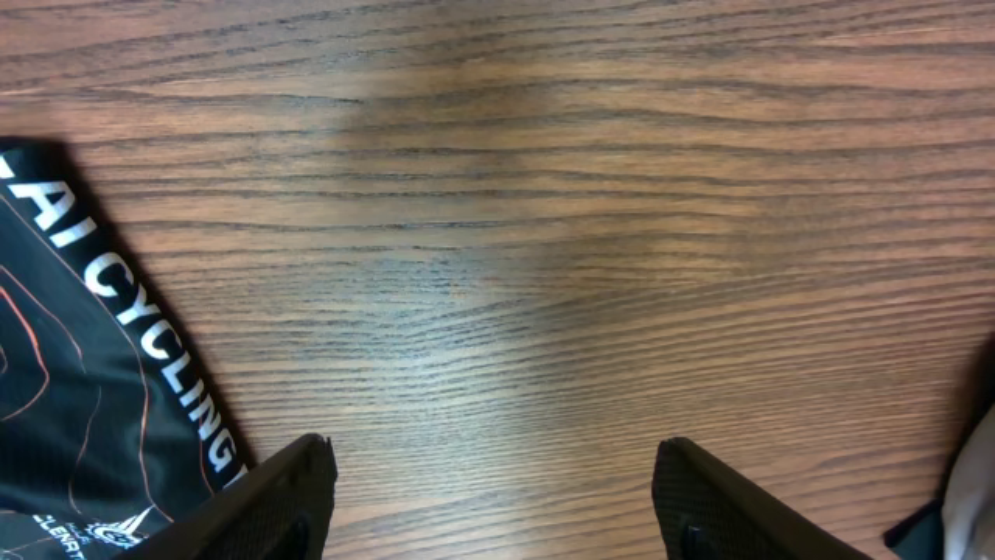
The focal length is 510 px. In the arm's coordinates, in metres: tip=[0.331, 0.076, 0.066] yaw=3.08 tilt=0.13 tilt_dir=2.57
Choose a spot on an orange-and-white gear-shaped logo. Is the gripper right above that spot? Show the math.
Orange-and-white gear-shaped logo: pixel (115, 534)
Going straight down, the gripper lands at: (467, 279)
Gap right in the image ≈ -0.131 m
Gap up in the image ≈ -0.093 m
Image right, in the arm's axes = (cos(yaw), sin(yaw)) = (cos(3.08), sin(3.08)) = (-0.998, 0.062)
Image up, in the arm's axes = (-sin(yaw), cos(yaw)) = (-0.062, -0.998)
Move = gap right * image right + gap up * image up = -0.131 * (-0.998, 0.062) + (-0.093) * (-0.062, -0.998) = (0.137, 0.085) m
New position = tip + move = (0.331, 0.076) + (0.137, 0.085) = (0.468, 0.161) m
Length of the move = sqrt(0.137^2 + 0.085^2) = 0.161 m
Lined up (within 0.02 m)? 0.161 >= 0.02, so no
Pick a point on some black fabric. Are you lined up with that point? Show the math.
Black fabric: pixel (122, 450)
Going straight down, the gripper lands at: (467, 279)
Gap right in the image ≈ -0.118 m
Gap up in the image ≈ -0.056 m
Image right, in the arm's axes = (cos(yaw), sin(yaw)) = (cos(3.08), sin(3.08)) = (-0.998, 0.062)
Image up, in the arm's axes = (-sin(yaw), cos(yaw)) = (-0.062, -0.998)
Move = gap right * image right + gap up * image up = -0.118 * (-0.998, 0.062) + (-0.056) * (-0.062, -0.998) = (0.121, 0.049) m
New position = tip + move = (0.331, 0.076) + (0.121, 0.049) = (0.452, 0.125) m
Length of the move = sqrt(0.121^2 + 0.049^2) = 0.131 m
Lined up (within 0.02 m)? 0.131 >= 0.02, so no
